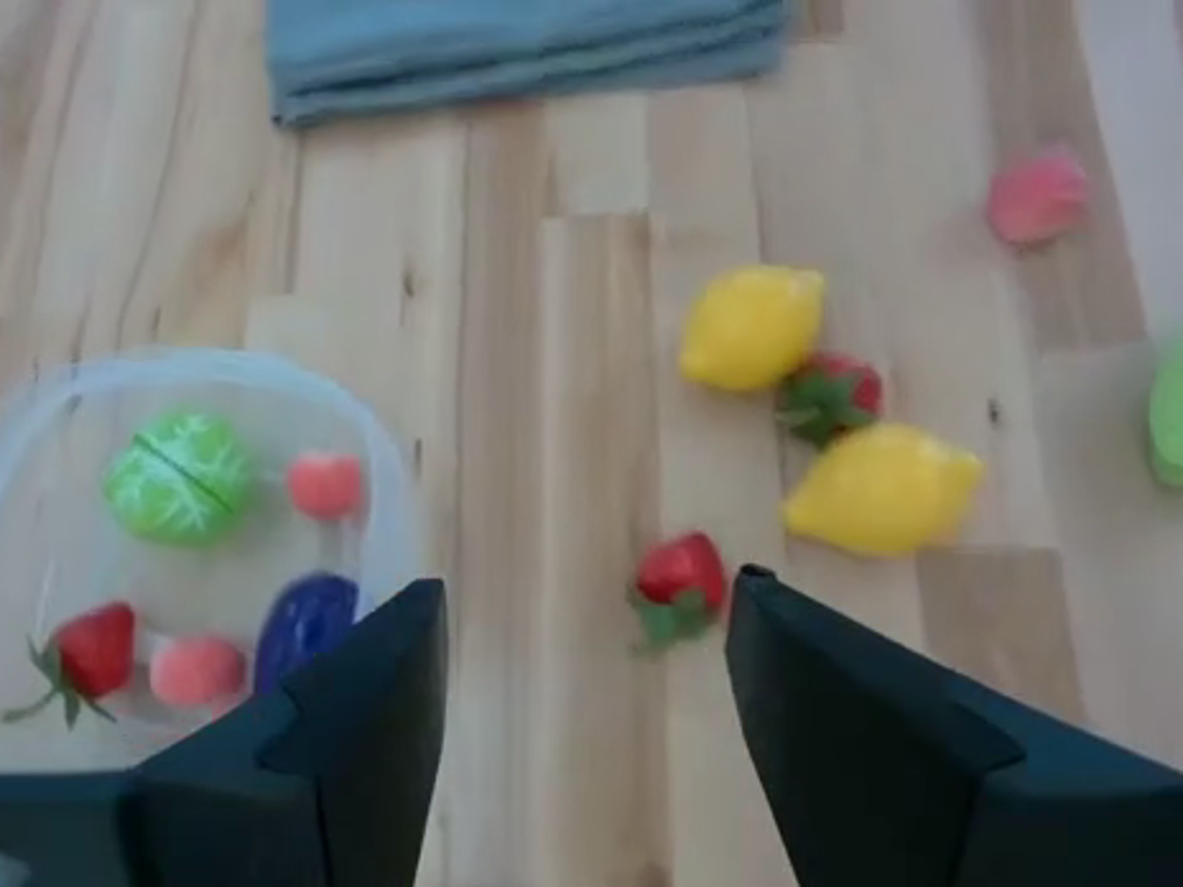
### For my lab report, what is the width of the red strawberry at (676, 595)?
3.2 cm, roughly.

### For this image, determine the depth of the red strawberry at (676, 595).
27.0 cm.

